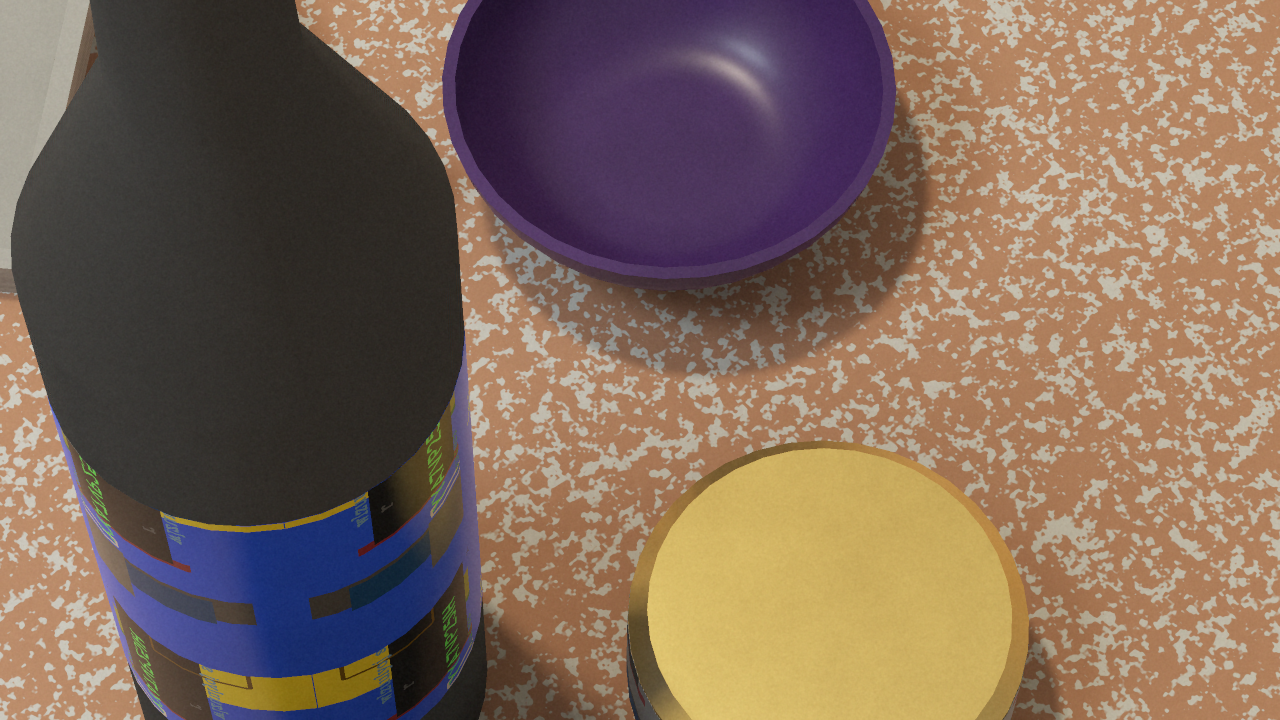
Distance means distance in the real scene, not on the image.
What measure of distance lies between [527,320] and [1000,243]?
0.114m

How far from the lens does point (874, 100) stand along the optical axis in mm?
772

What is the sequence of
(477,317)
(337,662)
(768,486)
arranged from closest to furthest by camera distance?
(337,662)
(768,486)
(477,317)

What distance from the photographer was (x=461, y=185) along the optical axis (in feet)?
2.592

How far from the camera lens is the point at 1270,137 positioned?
0.799 m

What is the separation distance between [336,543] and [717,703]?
0.409ft

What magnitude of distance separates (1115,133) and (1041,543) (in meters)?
0.113

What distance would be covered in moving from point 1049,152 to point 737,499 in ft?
0.460

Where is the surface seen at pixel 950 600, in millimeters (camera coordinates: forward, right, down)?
(700, 66, 51)

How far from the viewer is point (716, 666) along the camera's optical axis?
692 mm

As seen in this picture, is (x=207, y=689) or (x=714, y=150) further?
(x=714, y=150)

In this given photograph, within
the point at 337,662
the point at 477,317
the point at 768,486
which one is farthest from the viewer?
the point at 477,317

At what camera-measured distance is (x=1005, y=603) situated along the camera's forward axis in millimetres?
700

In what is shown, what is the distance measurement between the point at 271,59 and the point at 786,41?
12.14 inches

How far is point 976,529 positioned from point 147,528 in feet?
0.653

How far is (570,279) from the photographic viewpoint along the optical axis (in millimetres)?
778

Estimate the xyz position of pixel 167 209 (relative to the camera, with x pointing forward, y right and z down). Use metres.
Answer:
(0.521, -0.074, -0.024)

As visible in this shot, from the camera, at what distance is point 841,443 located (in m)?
0.721

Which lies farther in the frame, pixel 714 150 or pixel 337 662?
pixel 714 150

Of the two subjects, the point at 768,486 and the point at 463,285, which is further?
the point at 463,285

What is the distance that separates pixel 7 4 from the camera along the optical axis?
81.0cm

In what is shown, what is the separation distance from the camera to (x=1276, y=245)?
0.785 m

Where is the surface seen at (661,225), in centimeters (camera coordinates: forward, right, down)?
(78.0, 0.5, -3.2)
